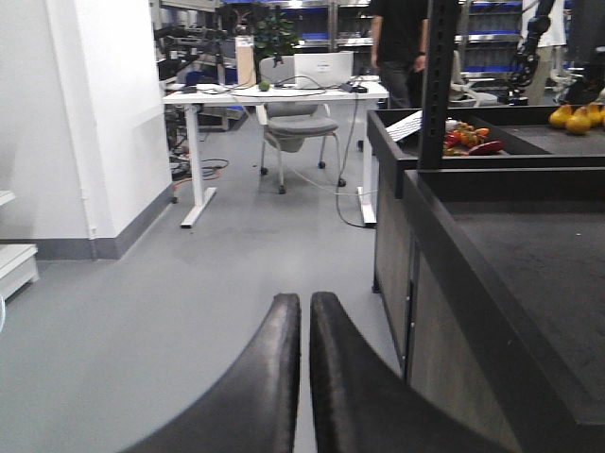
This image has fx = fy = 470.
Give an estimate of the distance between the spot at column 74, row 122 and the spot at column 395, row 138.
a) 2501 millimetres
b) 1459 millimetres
b
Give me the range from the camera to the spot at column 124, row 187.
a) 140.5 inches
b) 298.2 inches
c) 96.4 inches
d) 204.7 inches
c
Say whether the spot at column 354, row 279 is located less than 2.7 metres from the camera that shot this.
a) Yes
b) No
a
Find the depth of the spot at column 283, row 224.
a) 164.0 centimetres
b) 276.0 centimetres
b
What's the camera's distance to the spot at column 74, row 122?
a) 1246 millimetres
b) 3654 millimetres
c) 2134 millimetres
c
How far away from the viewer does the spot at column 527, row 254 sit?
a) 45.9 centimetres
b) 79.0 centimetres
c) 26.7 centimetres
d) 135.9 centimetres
b
